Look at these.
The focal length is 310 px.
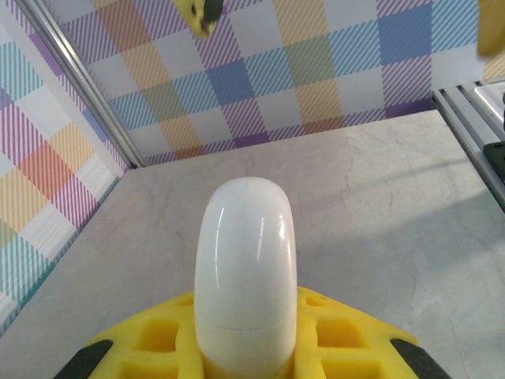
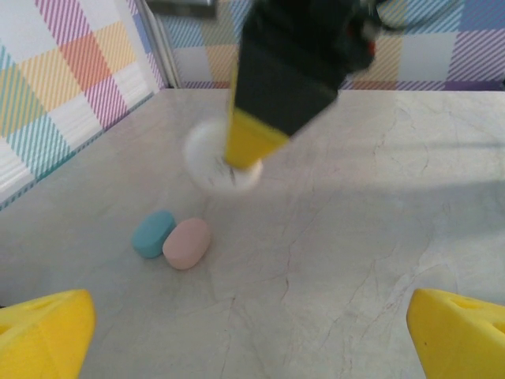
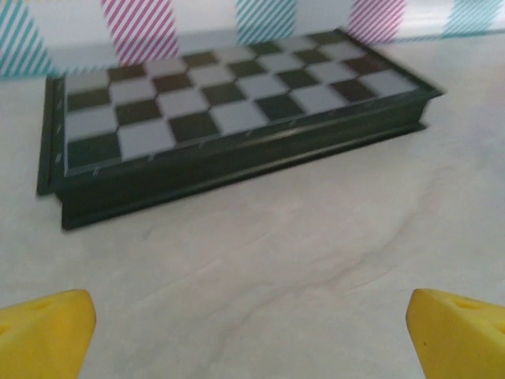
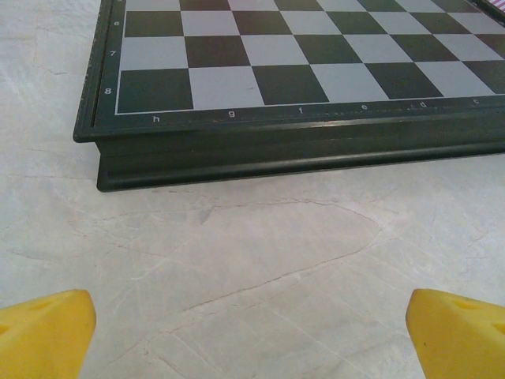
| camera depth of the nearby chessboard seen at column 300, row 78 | 8 inches. |
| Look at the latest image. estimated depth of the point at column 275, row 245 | 7 inches. |
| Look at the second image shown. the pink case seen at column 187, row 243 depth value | 13 inches. |
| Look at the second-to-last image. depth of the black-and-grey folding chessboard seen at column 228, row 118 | 11 inches. |
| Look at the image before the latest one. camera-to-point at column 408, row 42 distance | 20 inches. |
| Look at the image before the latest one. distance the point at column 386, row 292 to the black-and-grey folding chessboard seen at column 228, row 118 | 7 inches. |
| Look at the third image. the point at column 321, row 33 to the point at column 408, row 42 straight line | 9 inches. |
